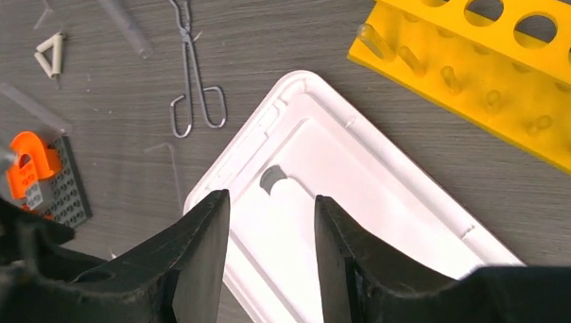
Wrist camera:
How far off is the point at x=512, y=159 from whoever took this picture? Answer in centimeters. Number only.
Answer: 32.1
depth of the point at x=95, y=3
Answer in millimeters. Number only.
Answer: 551
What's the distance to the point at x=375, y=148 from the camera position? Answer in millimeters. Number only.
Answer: 363
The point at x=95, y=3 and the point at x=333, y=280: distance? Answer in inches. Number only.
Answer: 23.0
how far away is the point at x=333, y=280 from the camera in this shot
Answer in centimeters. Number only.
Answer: 9.7
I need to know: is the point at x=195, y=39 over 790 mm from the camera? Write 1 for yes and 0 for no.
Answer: 0
